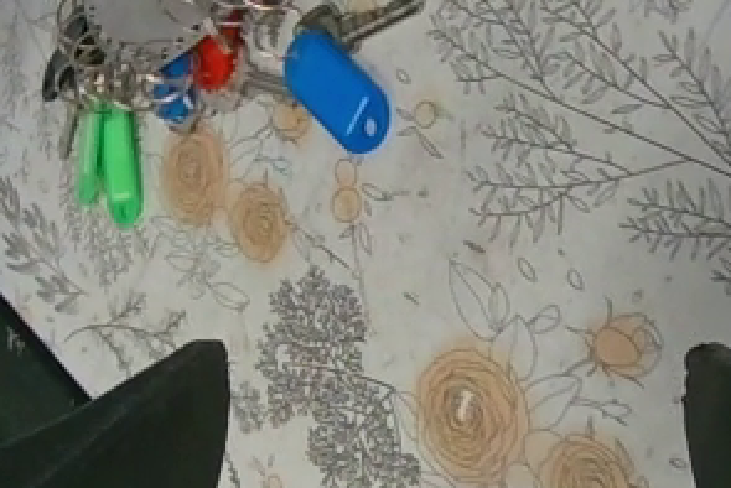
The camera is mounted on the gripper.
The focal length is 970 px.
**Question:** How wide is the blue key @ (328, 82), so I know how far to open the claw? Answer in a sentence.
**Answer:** The true width of the blue key @ (328, 82) is 22 millimetres.

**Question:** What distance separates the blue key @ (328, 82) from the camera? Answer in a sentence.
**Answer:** Measured from the camera, the blue key @ (328, 82) is 299 millimetres away.

